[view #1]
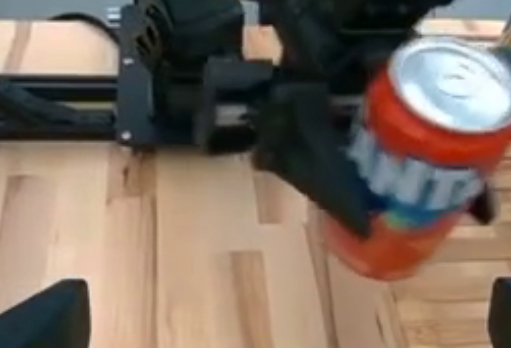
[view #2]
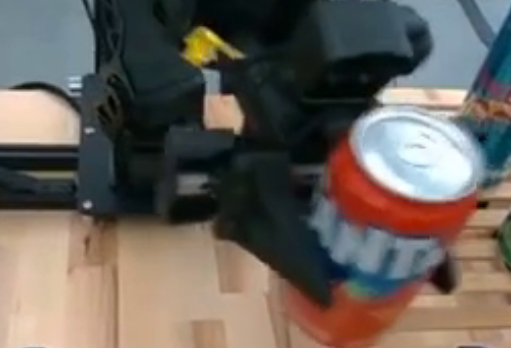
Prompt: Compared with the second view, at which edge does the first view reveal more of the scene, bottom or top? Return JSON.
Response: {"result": "bottom"}

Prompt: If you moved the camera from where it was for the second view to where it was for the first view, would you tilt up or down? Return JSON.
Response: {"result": "down"}

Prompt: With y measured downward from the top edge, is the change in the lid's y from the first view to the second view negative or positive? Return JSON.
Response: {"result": "positive"}

